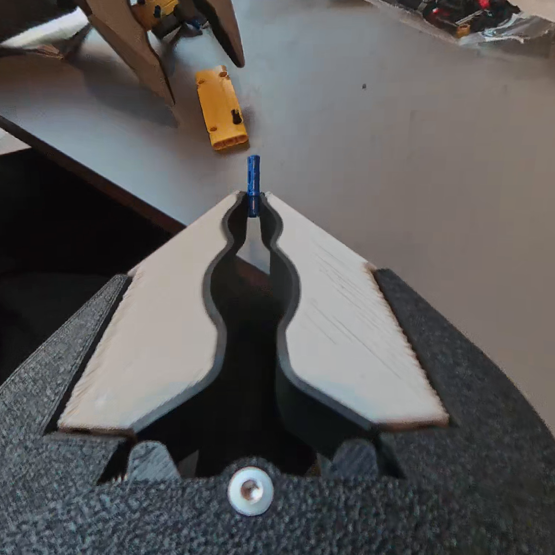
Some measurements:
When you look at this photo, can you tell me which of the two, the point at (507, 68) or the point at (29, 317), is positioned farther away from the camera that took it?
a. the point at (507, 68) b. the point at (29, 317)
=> b.
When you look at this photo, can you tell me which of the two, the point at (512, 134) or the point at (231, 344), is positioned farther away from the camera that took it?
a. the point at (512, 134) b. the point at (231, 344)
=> b.
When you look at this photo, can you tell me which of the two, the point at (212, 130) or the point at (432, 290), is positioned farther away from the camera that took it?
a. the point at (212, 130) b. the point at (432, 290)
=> a.
